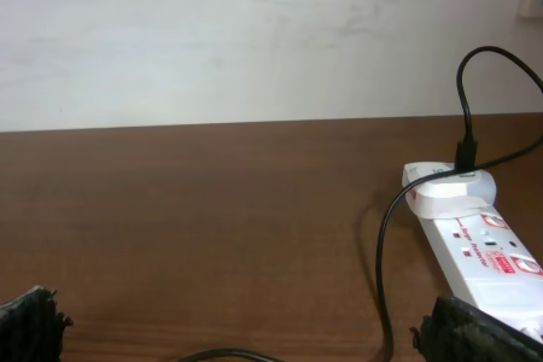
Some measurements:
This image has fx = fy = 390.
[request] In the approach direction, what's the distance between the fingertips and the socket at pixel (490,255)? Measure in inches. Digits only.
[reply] 6.9
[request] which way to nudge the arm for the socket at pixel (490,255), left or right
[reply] right
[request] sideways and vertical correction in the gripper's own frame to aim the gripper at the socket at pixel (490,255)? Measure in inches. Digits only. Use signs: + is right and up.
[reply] (7.4, -4.5)
